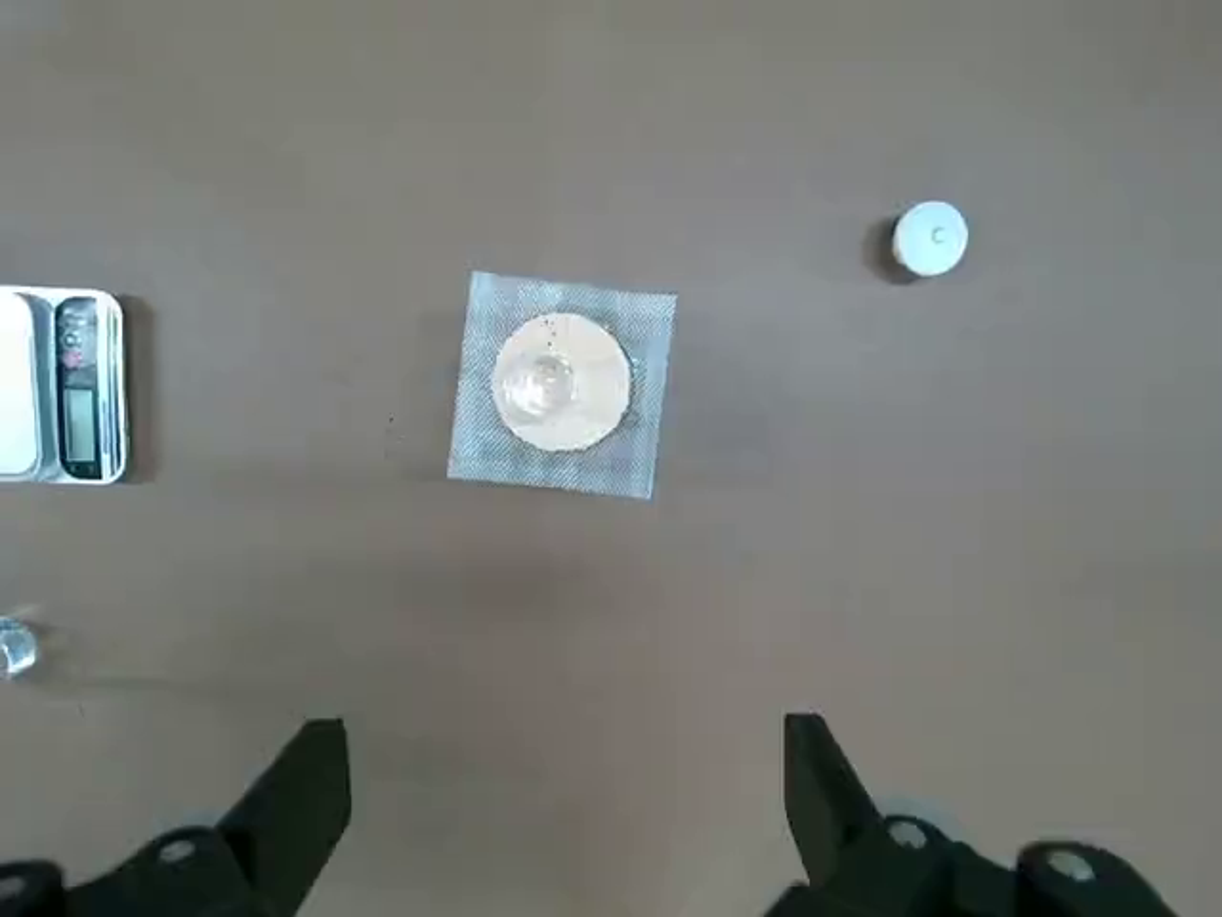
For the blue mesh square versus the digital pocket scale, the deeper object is the digital pocket scale.
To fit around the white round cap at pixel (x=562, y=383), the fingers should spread 0.081 m.
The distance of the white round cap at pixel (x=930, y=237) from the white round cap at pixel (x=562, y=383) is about 0.296 m.
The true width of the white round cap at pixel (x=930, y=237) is 0.050 m.
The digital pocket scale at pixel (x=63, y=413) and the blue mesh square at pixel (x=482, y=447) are 0.359 m apart.
